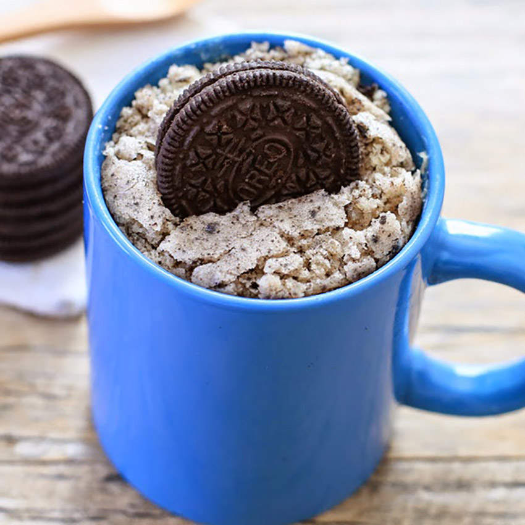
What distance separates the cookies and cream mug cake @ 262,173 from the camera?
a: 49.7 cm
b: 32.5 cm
b
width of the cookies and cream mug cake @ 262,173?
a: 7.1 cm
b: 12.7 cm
a
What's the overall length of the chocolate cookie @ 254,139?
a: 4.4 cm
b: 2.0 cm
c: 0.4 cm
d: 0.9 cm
a
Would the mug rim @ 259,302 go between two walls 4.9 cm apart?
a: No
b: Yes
a
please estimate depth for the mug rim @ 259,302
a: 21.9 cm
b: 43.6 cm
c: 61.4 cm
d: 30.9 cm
d
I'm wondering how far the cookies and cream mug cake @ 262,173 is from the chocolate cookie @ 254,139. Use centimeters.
0.8 cm
